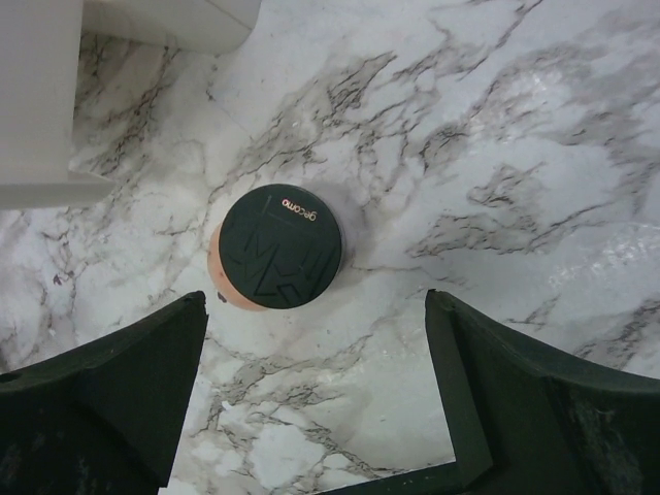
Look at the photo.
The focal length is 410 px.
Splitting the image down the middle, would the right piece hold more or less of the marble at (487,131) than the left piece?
more

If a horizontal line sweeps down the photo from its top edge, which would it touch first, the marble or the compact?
the marble

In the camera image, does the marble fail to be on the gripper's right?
no

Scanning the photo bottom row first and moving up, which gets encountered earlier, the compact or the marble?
the compact

